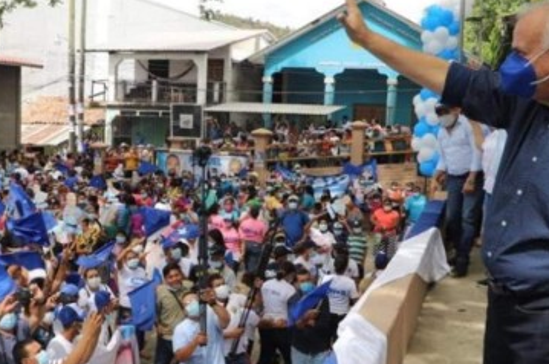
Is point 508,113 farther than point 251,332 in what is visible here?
No

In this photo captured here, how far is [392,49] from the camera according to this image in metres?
2.33

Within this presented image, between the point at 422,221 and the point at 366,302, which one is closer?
the point at 366,302

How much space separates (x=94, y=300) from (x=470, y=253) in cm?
367

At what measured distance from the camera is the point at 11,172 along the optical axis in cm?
1868

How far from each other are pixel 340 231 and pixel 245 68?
2551 cm

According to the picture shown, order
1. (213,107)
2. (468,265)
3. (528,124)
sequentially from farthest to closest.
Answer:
(213,107) → (468,265) → (528,124)

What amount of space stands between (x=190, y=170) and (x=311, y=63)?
13764 mm

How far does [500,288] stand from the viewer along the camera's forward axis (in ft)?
6.90

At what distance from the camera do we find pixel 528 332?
203 cm

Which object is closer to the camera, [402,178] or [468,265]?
[468,265]

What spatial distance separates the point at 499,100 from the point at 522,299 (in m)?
0.59

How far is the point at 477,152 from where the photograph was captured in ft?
22.8

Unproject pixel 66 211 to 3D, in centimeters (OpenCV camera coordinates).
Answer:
(-345, 49, 1244)

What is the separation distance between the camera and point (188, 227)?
11014 millimetres

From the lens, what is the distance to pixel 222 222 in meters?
12.5

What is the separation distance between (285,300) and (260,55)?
26258 millimetres

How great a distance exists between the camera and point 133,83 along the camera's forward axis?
34.8 metres

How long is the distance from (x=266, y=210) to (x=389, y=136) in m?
11.7

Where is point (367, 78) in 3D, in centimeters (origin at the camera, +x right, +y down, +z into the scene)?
(419, -464, 3447)

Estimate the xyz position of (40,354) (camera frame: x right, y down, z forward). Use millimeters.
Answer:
(-1655, 1217, 5267)

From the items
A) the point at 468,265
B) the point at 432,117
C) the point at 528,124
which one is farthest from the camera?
the point at 432,117

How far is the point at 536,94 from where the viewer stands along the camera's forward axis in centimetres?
200
